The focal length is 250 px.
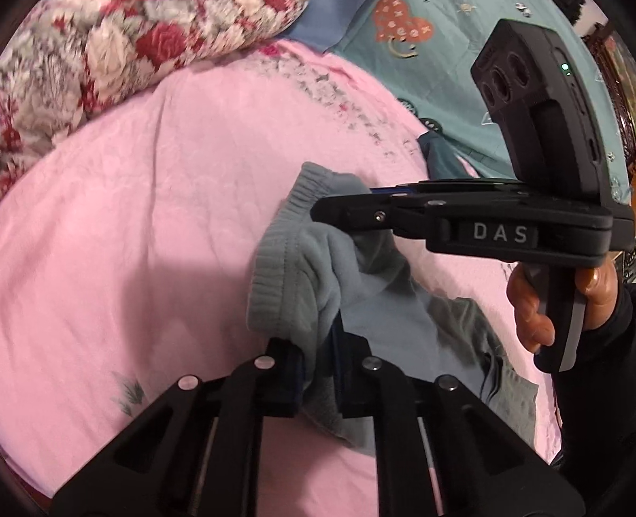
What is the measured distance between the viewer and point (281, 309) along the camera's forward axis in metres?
0.091

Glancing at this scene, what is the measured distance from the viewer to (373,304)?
17.6 cm

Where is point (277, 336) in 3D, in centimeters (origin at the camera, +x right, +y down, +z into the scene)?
(-1.5, 3.0, 9.0)

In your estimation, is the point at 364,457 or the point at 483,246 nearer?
the point at 483,246

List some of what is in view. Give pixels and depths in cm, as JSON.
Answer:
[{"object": "pink bedcover", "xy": [135, 197], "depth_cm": 12.5}]

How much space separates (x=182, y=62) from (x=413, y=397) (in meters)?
0.362

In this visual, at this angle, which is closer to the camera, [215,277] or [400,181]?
[215,277]

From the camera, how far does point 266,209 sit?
18.4 cm

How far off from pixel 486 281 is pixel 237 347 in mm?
401

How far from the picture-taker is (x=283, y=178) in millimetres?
211

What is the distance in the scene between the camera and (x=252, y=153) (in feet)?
0.679

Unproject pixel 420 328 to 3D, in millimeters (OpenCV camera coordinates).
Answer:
(86, 59, 193)

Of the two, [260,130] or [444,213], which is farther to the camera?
[260,130]

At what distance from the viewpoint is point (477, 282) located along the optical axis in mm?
327

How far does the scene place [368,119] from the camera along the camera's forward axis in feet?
1.291

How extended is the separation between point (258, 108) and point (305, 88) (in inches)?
5.69

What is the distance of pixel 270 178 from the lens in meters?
0.203

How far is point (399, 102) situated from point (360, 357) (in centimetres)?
59.3
